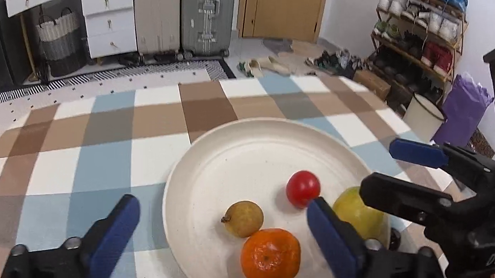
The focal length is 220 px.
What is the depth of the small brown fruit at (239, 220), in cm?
16.1
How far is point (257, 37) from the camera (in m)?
2.00
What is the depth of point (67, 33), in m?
1.11
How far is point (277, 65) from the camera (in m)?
1.40
